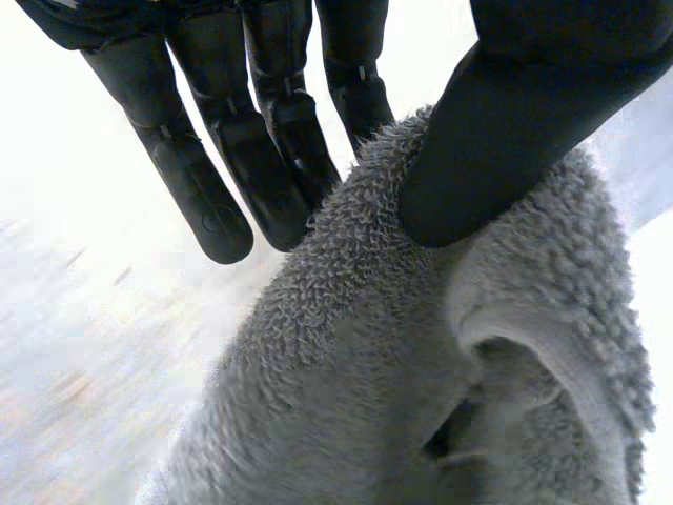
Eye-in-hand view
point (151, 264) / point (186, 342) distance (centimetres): 11.2
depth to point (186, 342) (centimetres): 51.6
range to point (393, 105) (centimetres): 74.7
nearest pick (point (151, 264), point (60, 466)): point (60, 466)
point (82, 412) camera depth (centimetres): 46.0
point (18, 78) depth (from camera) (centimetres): 56.0
